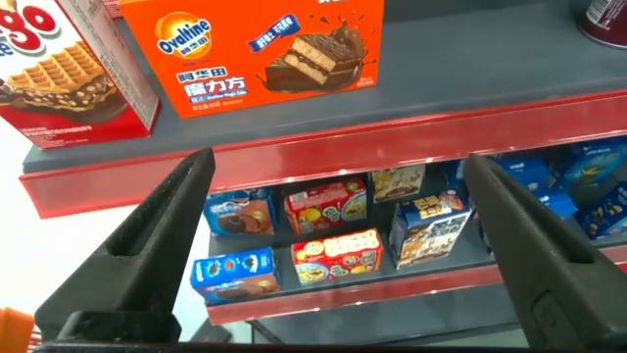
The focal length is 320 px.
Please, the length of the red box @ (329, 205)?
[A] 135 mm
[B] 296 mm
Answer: A
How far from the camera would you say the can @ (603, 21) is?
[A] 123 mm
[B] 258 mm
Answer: B
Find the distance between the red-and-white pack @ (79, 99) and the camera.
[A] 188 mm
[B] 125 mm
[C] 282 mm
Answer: A
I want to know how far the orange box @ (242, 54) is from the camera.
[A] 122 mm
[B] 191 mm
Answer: B
